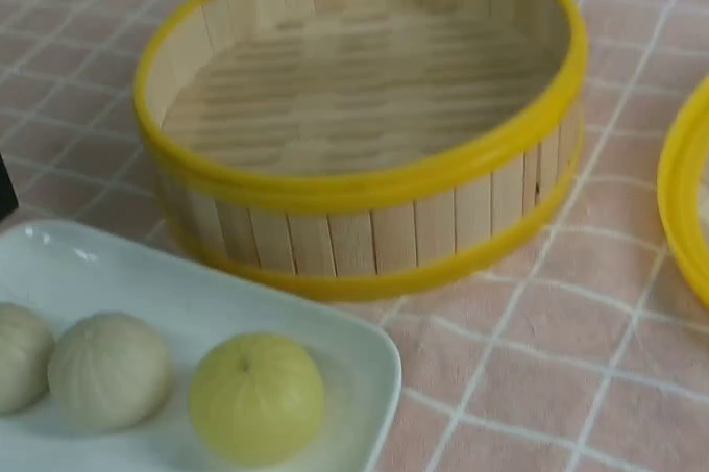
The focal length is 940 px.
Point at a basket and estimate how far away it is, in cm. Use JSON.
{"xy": [358, 83], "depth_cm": 53.1}
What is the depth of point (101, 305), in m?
0.457
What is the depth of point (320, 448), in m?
0.383
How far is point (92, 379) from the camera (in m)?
0.382
